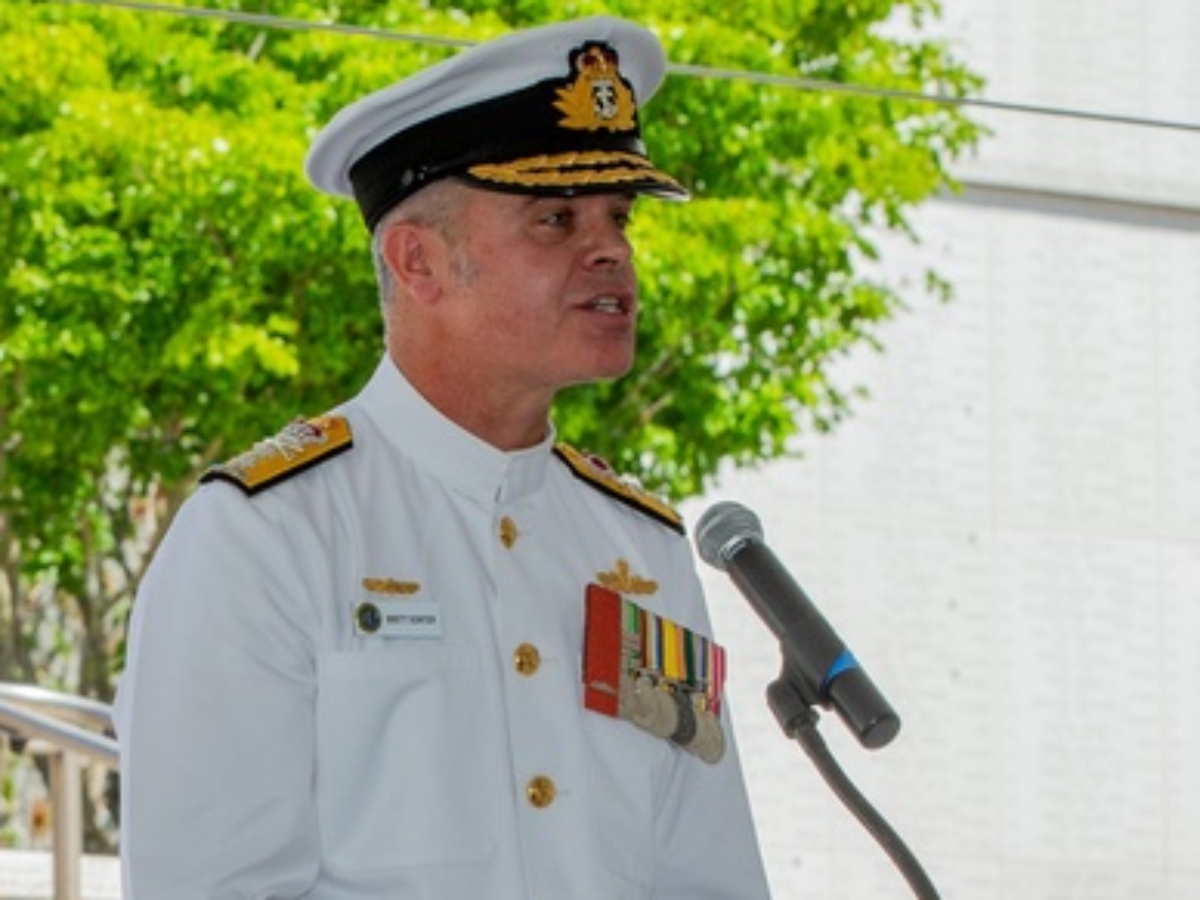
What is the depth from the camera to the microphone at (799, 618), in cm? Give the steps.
Opposite edges: (706, 507), (878, 749)
Physical span parallel to the image plane: about 19.9 cm
Span in pixels = sqrt((878 - 706)^2 + (749 - 507)^2) = 297 px
Focal length: about 10100 px
Depth = focal length * physical span / span in pixels = 10100 * 19.9 / 297 = 676.7 cm
